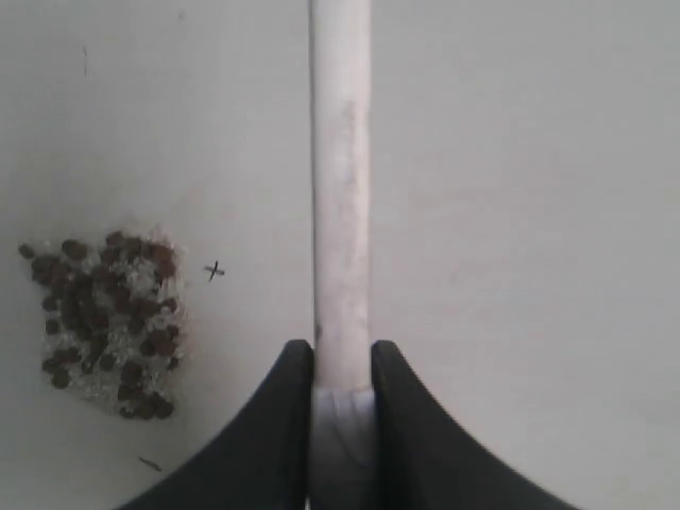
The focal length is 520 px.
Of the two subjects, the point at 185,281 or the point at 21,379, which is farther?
the point at 21,379

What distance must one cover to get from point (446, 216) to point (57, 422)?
0.228 meters

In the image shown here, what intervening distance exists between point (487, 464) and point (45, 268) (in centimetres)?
24.9

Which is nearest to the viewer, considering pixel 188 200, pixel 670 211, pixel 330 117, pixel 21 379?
pixel 330 117

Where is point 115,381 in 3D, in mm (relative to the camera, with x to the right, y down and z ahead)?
(-106, 70, 250)

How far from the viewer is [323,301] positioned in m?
0.087

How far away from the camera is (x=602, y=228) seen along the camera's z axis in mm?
183

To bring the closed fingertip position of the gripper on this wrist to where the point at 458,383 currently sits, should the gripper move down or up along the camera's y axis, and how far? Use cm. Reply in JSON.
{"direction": "down", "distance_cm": 2.4}

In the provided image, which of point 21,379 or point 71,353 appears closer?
point 71,353

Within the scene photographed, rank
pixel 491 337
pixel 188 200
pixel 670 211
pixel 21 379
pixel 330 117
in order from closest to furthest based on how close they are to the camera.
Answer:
1. pixel 330 117
2. pixel 670 211
3. pixel 491 337
4. pixel 188 200
5. pixel 21 379

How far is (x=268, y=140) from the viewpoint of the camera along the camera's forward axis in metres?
0.224

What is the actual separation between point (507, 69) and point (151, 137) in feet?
0.516

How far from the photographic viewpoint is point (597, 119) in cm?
18.2

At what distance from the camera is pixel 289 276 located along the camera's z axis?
22.5 cm

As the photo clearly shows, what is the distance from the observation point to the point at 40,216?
26.9cm

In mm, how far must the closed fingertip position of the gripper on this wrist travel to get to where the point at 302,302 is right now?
106

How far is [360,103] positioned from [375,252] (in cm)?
13.1

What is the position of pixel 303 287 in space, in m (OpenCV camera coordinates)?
(-0.015, 0.023, 0.224)

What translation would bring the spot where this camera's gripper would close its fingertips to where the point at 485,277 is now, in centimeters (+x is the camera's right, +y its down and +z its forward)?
(5.4, -1.7, 7.7)

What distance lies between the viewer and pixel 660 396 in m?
0.180

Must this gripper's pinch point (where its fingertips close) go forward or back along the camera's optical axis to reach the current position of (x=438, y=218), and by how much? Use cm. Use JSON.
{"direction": "forward", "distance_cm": 8.2}

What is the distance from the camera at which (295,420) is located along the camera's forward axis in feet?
0.277

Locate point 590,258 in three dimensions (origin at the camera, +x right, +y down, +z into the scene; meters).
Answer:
(0.088, 0.008, 0.185)

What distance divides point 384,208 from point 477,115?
0.163ft

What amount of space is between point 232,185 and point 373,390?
0.156 m

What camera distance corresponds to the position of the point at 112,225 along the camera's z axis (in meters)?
0.253

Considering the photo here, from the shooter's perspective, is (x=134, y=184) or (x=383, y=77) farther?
(x=134, y=184)
